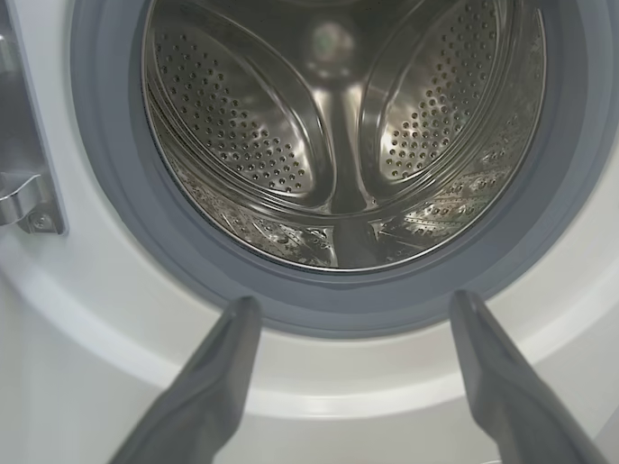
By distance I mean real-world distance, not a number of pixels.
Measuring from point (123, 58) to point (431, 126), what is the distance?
40.3 cm

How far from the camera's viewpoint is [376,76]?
21.26 inches

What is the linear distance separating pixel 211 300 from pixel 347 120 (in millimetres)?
341

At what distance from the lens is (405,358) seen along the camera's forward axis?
37.7 cm

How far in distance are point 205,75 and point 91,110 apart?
12.01 inches

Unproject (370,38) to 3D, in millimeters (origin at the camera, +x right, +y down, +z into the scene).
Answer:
(70, -225, 514)

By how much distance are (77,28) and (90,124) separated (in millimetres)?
48

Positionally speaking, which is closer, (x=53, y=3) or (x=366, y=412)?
(x=53, y=3)

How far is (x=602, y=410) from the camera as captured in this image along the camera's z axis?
41.0cm

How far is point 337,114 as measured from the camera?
22.78 inches

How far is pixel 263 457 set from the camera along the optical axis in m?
0.409

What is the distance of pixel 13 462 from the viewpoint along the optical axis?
39.6 cm

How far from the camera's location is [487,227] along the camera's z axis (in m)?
0.339

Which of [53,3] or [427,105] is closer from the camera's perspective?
[53,3]

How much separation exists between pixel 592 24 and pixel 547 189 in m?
0.111

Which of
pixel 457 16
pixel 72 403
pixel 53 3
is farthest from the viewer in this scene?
pixel 457 16

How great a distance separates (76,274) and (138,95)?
128 mm

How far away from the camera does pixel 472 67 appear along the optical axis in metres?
0.501

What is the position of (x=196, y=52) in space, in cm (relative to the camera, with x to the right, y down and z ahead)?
(-12.5, -19.9, 51.2)

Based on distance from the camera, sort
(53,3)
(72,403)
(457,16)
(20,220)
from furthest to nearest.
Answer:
(457,16), (72,403), (20,220), (53,3)

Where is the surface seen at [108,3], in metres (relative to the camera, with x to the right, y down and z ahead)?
(-0.093, -0.107, 0.217)

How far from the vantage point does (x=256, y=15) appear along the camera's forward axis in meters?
0.504

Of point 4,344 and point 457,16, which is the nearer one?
point 4,344
